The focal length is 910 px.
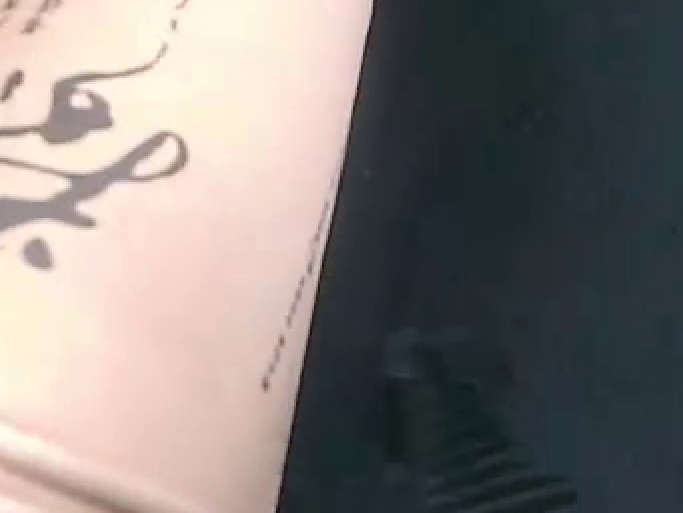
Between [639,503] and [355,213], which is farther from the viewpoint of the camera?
[639,503]

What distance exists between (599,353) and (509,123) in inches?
2.72

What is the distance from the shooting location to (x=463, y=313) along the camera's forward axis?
0.214 meters

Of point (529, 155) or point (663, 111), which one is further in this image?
point (663, 111)

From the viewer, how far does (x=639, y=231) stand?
0.847 ft

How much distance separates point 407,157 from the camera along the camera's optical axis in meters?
0.201

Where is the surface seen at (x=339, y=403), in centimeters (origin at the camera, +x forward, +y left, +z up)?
(19.1, 0.0, -3.1)

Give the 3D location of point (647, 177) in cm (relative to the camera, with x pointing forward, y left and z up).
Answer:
(26.0, -8.5, 2.2)

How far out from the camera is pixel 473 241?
215mm

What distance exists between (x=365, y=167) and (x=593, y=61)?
0.085 meters

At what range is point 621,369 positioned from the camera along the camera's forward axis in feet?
0.836

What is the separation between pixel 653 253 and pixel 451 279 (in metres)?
0.081

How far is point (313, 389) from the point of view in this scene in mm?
186

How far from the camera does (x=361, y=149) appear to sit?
0.193m

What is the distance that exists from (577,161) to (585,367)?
0.177ft

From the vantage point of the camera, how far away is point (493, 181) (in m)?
0.219

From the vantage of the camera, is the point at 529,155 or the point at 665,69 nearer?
the point at 529,155

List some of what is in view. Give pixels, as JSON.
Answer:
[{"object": "cup", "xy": [79, 171]}]
